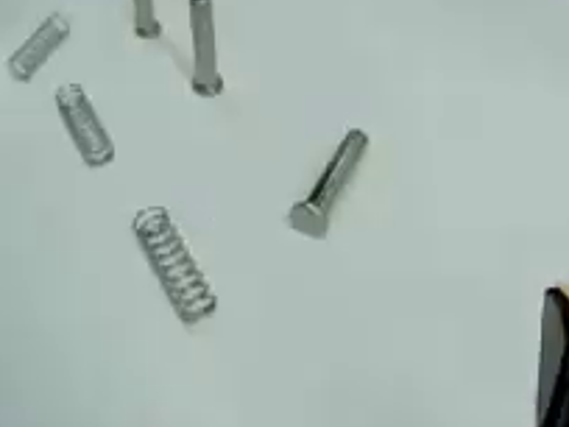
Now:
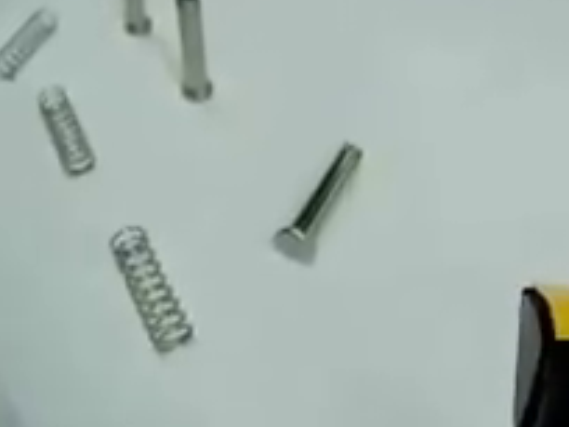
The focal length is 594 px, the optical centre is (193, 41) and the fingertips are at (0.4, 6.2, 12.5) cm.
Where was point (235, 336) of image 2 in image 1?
[255, 305]
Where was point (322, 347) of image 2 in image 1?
[339, 313]
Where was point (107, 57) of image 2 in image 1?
[119, 58]
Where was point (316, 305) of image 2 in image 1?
[332, 276]
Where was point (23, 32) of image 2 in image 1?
[38, 35]
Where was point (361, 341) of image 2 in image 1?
[375, 307]
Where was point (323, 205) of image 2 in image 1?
[334, 183]
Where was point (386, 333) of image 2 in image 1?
[399, 299]
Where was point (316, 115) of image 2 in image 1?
[322, 106]
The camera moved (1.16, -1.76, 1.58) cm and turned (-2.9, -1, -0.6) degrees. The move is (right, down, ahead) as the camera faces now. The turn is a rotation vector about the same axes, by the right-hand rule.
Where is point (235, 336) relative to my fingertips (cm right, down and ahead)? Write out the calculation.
In image 1: (255, 305)
Lens distortion: too large to triangulate
Estimated depth ≈ 19.7 cm
Right of the camera ≈ 1.6 cm
Down from the camera ≈ 10.8 cm
From the fingertips = (right, down, depth) - fingertips = (1.6, 10.8, 19.7) - (0.4, 6.2, 12.5) = (1.2, 4.6, 7.2) cm
Would the fingertips close on that exact spot? no
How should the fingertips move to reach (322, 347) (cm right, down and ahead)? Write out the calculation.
In image 1: (339, 313)
Lens distortion: too large to triangulate
Estimated depth ≈ 18.9 cm
Right of the camera ≈ 4.6 cm
Down from the camera ≈ 11.0 cm
From the fingertips = (right, down, depth) - fingertips = (4.6, 11.0, 18.9) - (0.4, 6.2, 12.5) = (4.2, 4.8, 6.4) cm
Would the fingertips close on that exact spot? no
